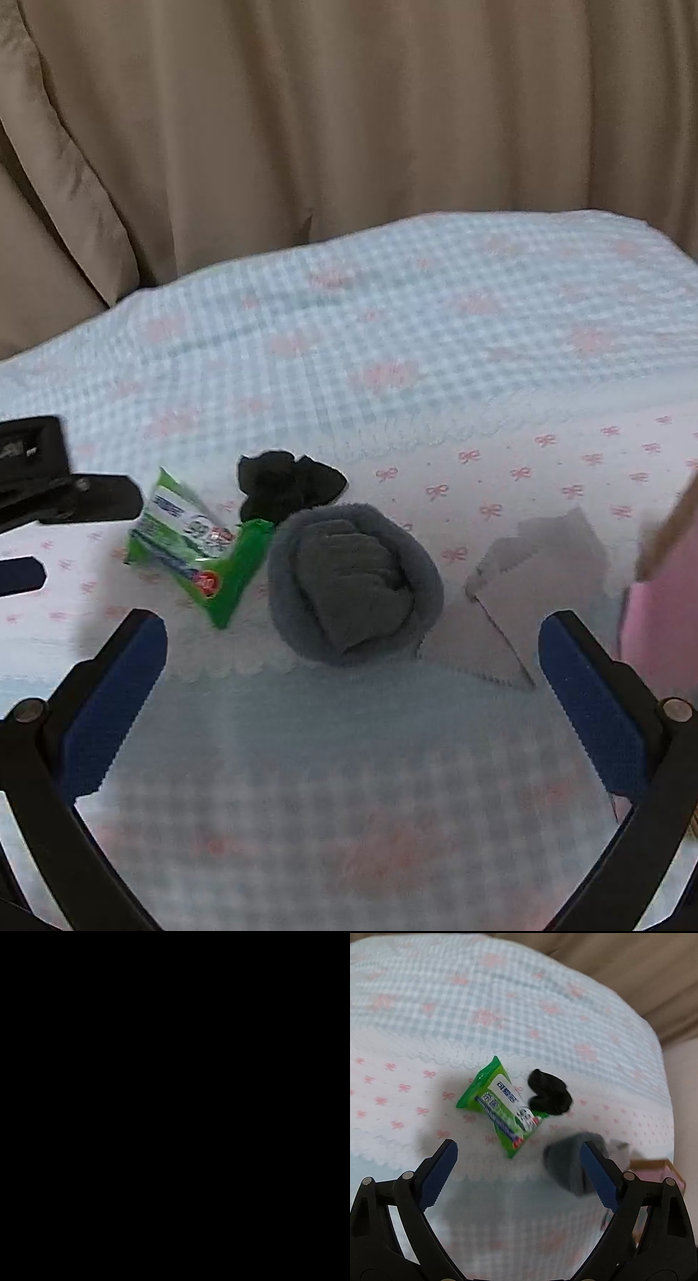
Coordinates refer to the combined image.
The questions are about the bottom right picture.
Q1. With the gripper opened to 36 millimeters, will the black sock at 550,1095 fit between the fingers?
A: No
B: Yes
A1. A

Q2. In terms of distance to the camera, which is greater: the grey rolled sock at 565,1164 or the black sock at 550,1095?
A: the grey rolled sock
B: the black sock
A2. B

Q3. From where this photo was taken, how far away is the green wipes pack at 503,1107?
A: 99 millimeters
B: 182 millimeters
C: 333 millimeters
D: 54 millimeters
A3. B

